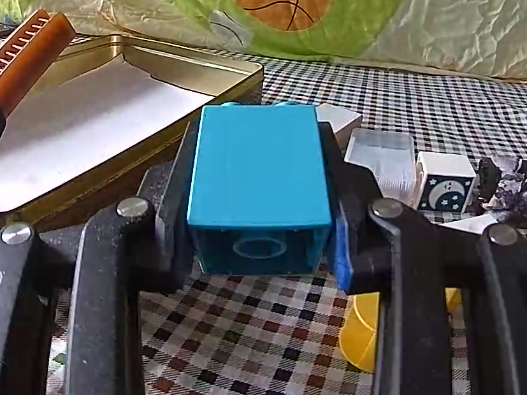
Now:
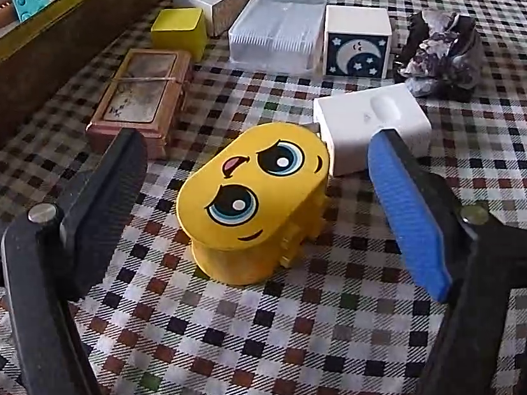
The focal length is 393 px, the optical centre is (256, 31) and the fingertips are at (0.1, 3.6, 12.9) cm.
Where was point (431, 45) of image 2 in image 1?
[507, 184]
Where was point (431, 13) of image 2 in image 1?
[499, 158]
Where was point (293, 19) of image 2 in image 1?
[389, 162]
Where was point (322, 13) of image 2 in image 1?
[414, 157]
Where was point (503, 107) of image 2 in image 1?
out of view
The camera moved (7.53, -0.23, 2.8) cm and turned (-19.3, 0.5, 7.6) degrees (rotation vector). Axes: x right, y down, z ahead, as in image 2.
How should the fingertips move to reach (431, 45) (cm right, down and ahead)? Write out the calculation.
Same point in image 1: (507, 184)
Lens distortion: too large to triangulate
Depth ≈ 19.5 cm
Right of the camera ≈ 9.3 cm
Down from the camera ≈ 0.7 cm
Offset = (right, down, depth) − fingertips = (9.3, 0.7, 19.5) − (0.1, 3.6, 12.9) = (9.2, -2.9, 6.6) cm
Would the fingertips close on that exact spot? no
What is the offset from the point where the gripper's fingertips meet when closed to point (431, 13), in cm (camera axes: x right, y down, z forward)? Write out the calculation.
Same point in image 1: (499, 158)
Lens distortion: too large to triangulate
Depth ≈ 22.9 cm
Right of the camera ≈ 11.0 cm
Down from the camera ≈ -1.2 cm
Offset = (right, down, depth) − fingertips = (11.0, -1.2, 22.9) − (0.1, 3.6, 12.9) = (10.9, -4.8, 10.0) cm
Would the fingertips close on that exact spot? no
